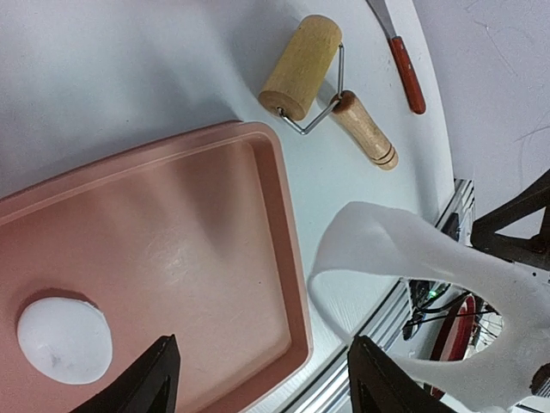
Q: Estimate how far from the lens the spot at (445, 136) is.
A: 0.464 m.
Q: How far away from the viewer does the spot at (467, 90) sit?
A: 0.414 m.
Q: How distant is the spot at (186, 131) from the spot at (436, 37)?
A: 0.466 m.
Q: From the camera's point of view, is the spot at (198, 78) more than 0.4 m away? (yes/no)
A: No.
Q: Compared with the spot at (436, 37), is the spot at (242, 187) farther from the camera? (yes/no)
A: No.
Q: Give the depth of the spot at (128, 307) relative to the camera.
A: 0.168 m.
